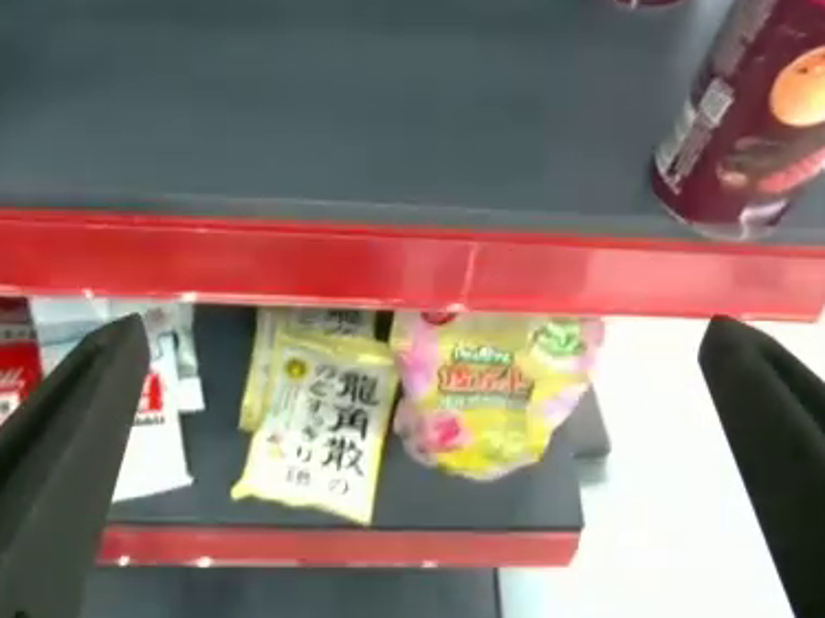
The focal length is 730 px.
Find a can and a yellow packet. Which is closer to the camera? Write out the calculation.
Can: at (823, 27), depth ~ 24.4 cm
Yellow packet: at (320, 434), depth ~ 69.6 cm
Comparison: 24.4 < 69.6
Closer to the camera: can
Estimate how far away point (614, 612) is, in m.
1.13
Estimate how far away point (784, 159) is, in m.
0.29
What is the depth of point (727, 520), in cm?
121.9
